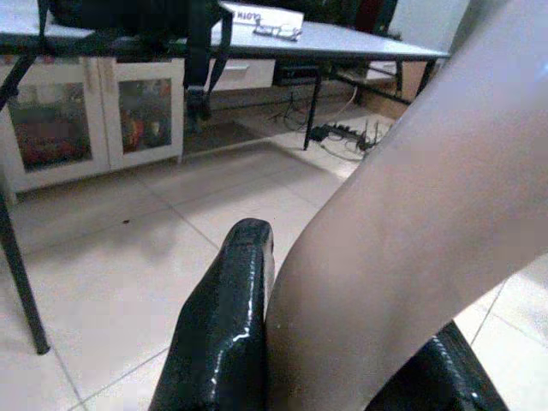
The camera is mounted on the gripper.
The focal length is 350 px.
Along the camera's viewing axis, the spot at pixel (126, 132) is 129.3 centimetres out.
Looking at the spot at pixel (298, 397) and the spot at pixel (72, 107), what sits nearer the lens is the spot at pixel (298, 397).
The range from the camera to the spot at pixel (289, 391) is 6.1 centimetres.
